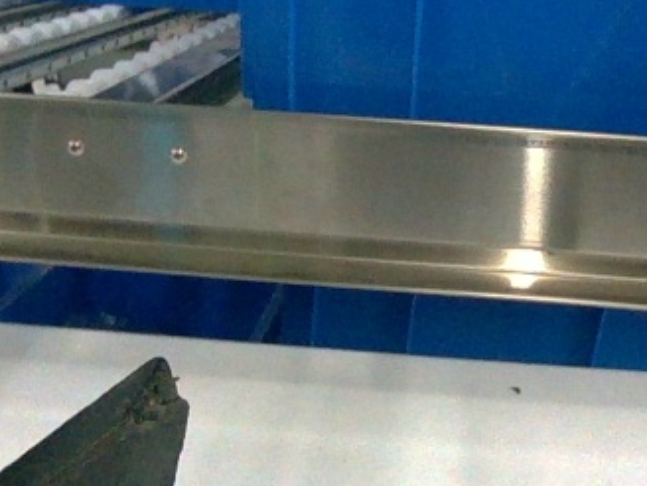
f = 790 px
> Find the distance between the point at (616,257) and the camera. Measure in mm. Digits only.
419
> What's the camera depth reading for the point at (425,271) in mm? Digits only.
439
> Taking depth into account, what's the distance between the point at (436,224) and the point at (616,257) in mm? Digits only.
101
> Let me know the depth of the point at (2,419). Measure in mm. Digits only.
490
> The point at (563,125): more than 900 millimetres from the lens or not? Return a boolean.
false
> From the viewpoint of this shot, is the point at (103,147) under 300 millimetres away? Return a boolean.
false
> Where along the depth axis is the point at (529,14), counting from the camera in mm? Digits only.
393
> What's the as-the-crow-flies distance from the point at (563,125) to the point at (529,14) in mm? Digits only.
64
